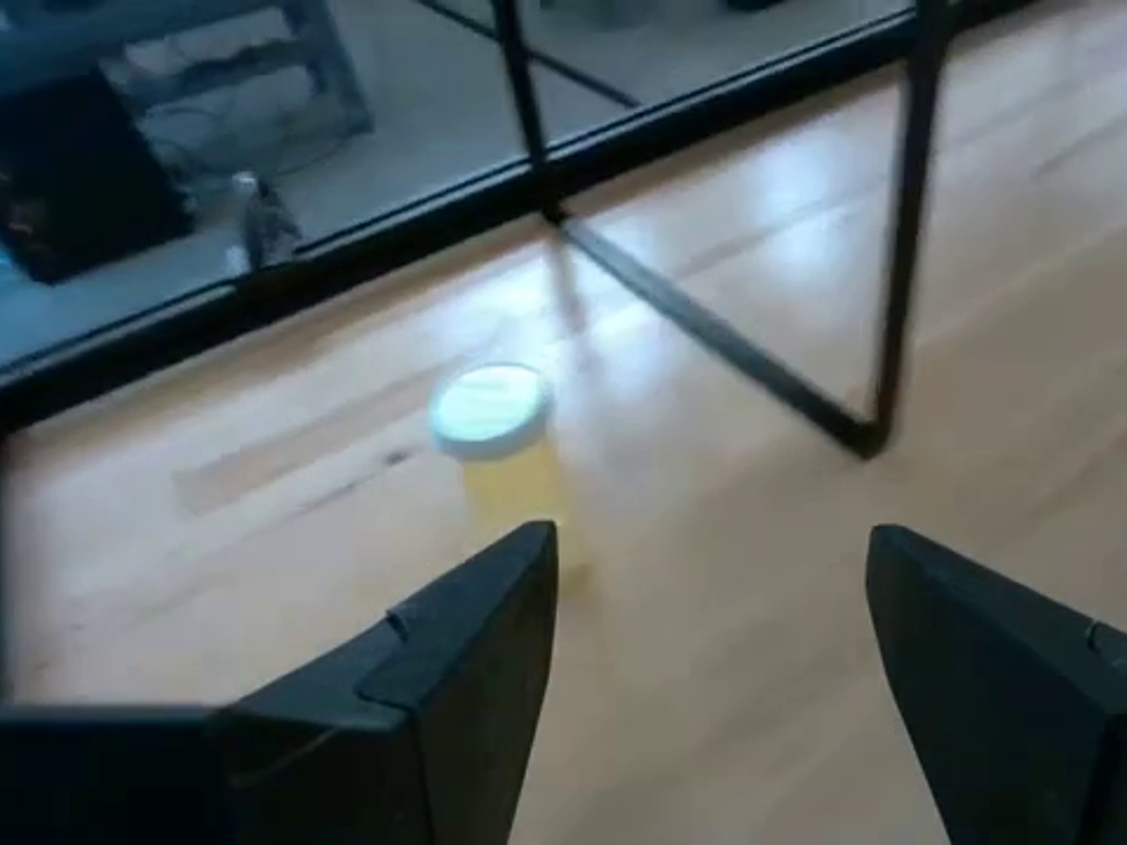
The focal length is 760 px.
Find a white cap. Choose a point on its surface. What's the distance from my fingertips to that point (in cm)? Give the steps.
Where the fingertips would meet: at (728, 562), depth ≈ 11.0 cm
White cap: at (489, 411), depth ≈ 16.7 cm
Ahead = object depth - fingertip depth = 16.7 - 11.0 = 5.7 cm
Right of the fingertips ≈ -4.7 cm
Down from the fingertips ≈ -2.3 cm
Distance = sqrt(ahead^2 + right^2 + down^2) = sqrt(5.7^2 + (-4.7)^2 + (-2.3)^2) = 7.7 cm
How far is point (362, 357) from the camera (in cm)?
29.3
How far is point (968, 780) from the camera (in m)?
0.081
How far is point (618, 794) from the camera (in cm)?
16.8
